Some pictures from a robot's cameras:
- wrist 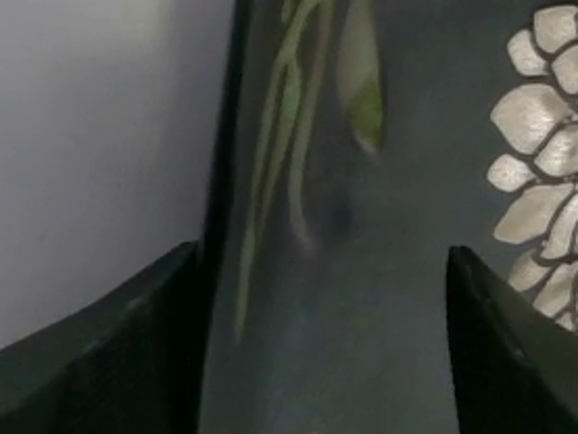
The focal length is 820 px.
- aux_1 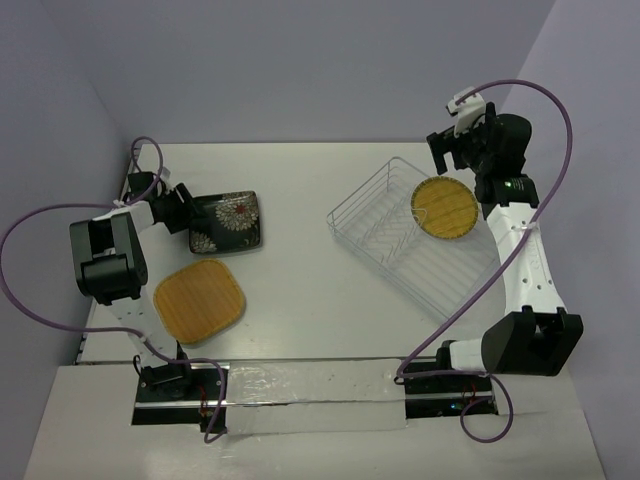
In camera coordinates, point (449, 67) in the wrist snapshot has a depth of 15cm.
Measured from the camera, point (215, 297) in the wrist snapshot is 13cm away.
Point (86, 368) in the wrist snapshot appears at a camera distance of 9cm.
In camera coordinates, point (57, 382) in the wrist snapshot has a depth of 9cm.
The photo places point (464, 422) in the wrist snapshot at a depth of 12cm.
